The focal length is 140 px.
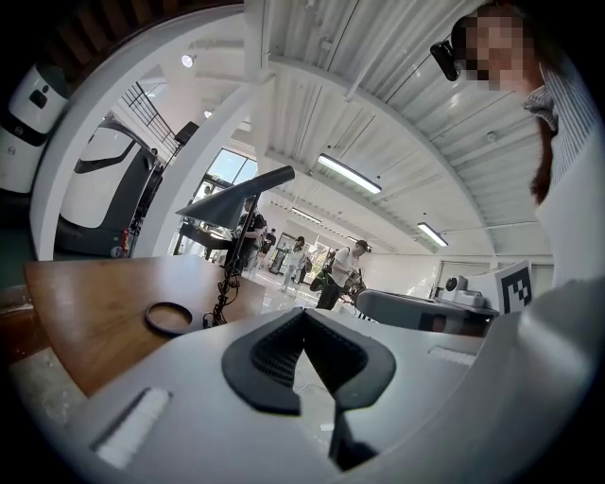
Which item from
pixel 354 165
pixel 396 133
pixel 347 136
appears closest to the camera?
pixel 396 133

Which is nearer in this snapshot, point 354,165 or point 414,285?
point 354,165

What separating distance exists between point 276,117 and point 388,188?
7.985 feet

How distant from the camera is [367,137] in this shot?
169.1 centimetres

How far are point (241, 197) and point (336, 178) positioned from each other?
3.054 m

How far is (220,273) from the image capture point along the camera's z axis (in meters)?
0.906

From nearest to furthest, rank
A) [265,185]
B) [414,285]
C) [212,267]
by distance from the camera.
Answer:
1. [265,185]
2. [212,267]
3. [414,285]

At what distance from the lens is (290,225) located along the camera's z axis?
5.190 meters

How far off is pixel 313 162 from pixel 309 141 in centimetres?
52.8

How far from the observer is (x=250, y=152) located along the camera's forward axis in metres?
6.475

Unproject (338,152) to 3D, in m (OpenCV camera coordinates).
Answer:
(0.639, -1.533, 2.205)

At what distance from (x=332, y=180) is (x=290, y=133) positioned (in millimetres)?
1346

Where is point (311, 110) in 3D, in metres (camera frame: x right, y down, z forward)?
(0.133, -1.851, 1.596)

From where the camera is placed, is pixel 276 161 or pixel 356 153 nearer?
pixel 356 153

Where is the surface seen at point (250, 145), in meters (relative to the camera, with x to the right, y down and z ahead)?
(-2.438, -4.501, 5.743)

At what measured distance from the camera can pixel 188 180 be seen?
3.329ft

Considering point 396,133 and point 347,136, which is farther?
point 347,136

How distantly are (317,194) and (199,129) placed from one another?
3309 mm

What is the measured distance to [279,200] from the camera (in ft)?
16.211

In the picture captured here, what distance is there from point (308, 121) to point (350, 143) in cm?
72.8

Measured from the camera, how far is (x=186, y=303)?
16.74 inches

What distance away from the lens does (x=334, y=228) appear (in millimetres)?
5073

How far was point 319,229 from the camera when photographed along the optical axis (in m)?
5.230
